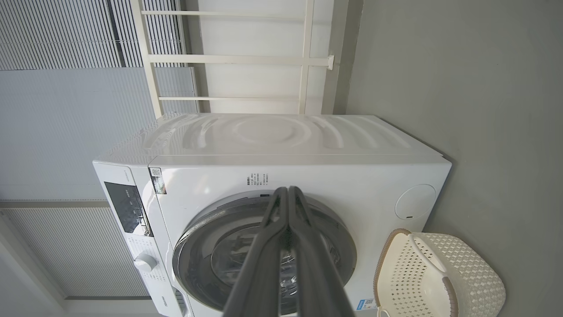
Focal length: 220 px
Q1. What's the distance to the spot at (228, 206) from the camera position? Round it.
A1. ~43 cm

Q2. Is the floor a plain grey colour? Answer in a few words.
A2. Yes, it's plain grey.

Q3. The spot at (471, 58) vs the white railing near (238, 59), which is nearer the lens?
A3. The spot at (471, 58)

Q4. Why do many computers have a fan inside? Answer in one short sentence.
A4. The fan blows away heat so the parts don't get too hot.

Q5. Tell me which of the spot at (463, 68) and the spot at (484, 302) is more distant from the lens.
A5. The spot at (463, 68)

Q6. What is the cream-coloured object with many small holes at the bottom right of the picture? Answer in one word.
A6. Basket

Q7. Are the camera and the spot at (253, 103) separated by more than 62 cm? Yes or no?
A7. Yes

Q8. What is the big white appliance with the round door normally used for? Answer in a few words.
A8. Washing clothes

